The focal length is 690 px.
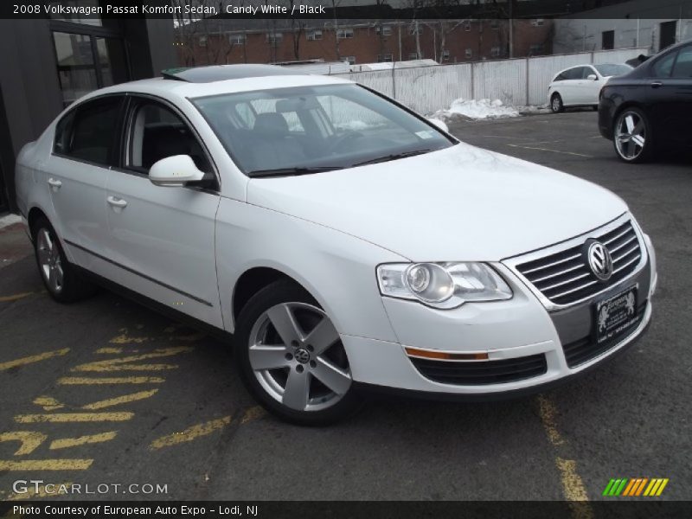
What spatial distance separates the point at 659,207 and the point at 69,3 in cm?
880

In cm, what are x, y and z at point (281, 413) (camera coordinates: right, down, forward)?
(-31, 73, 325)

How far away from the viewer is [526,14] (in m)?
60.3

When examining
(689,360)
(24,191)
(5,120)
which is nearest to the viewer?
(689,360)

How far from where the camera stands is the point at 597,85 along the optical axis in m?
20.7

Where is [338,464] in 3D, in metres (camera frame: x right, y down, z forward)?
(-0.03, 0.88, 2.95)

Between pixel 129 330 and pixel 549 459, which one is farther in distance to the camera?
pixel 129 330

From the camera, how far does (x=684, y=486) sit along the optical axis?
2631 mm

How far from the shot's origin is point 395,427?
126 inches

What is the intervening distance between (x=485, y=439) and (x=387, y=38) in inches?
2426

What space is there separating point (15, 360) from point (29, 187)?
156cm

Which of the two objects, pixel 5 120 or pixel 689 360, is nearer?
pixel 689 360

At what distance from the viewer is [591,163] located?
32.6 ft

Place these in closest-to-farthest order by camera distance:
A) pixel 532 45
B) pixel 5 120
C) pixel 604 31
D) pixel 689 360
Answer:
pixel 689 360 < pixel 5 120 < pixel 604 31 < pixel 532 45

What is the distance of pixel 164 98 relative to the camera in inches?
158

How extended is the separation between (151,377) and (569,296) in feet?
7.94

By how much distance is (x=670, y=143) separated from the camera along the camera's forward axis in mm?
8484

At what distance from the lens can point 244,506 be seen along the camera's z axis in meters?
2.74

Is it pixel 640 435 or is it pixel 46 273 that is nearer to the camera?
pixel 640 435

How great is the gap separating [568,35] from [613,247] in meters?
55.6

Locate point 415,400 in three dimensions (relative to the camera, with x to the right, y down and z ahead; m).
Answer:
(0.29, 0.58, 2.83)

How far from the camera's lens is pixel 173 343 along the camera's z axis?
4.47 meters

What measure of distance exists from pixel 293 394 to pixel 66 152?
9.38 ft
